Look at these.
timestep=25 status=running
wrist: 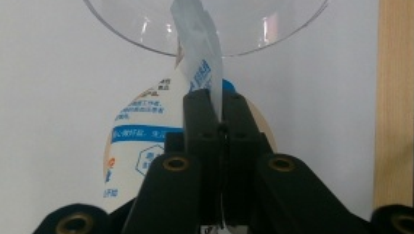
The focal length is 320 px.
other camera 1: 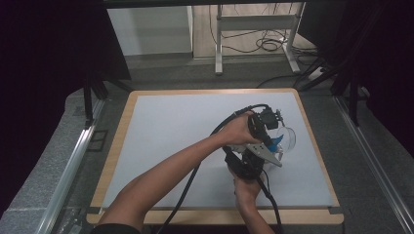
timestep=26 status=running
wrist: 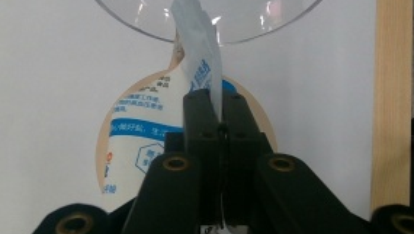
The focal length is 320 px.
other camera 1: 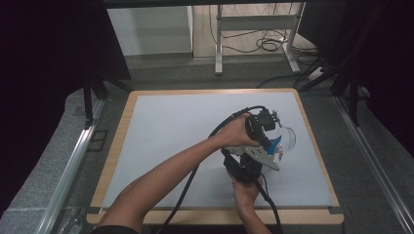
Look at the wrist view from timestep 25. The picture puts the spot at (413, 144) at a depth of 275 millimeters.
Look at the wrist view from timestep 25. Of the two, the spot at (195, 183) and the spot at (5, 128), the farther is the spot at (5, 128).
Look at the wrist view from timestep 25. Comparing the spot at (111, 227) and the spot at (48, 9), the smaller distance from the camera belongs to the spot at (111, 227).
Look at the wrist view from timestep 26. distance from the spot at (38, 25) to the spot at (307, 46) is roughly 209 millimeters
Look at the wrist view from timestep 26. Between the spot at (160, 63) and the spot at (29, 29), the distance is 101 millimeters.
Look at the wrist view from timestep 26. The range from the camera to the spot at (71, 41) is 233 millimeters.
